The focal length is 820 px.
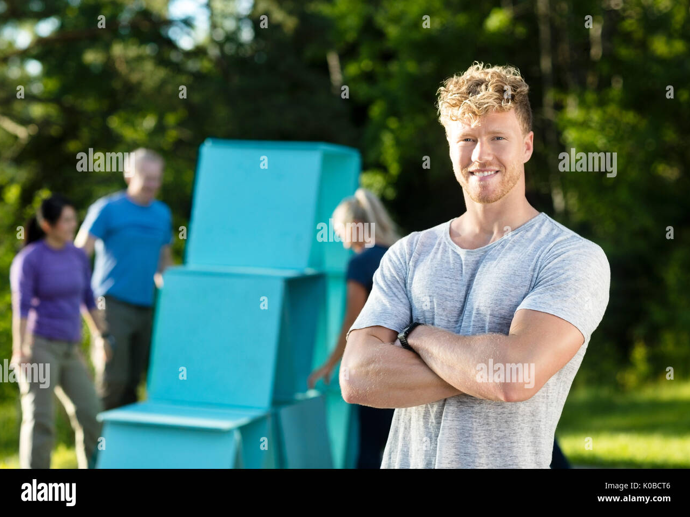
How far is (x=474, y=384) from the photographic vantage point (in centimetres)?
198

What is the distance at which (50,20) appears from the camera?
51.5 ft

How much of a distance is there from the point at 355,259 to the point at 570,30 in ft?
36.4

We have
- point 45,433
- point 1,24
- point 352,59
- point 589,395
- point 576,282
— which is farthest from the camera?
point 352,59

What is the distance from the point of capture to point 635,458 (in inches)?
269

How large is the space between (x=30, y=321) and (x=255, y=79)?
38.5ft

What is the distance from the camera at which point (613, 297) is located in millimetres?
14066

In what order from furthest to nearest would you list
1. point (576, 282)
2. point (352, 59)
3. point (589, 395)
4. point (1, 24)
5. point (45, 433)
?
point (352, 59) > point (1, 24) > point (589, 395) > point (45, 433) > point (576, 282)

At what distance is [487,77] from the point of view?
2.07 m

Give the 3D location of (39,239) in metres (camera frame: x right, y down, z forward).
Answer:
(-1.86, -0.12, 5.01)

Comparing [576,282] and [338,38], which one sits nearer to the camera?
[576,282]

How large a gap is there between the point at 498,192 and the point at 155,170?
4144 millimetres

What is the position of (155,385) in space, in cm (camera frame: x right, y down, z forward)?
(-105, 71, 456)

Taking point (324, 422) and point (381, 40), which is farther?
point (381, 40)

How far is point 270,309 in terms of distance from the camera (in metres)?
4.42

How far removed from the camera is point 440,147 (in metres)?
15.6

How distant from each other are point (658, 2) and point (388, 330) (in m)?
12.8

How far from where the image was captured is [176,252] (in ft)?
45.4

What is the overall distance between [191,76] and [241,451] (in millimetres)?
13229

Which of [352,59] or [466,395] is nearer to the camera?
[466,395]

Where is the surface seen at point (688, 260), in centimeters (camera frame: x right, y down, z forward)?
(552, 3, 1322)

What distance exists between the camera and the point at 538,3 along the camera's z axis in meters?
15.1

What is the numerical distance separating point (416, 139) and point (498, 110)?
1348 centimetres
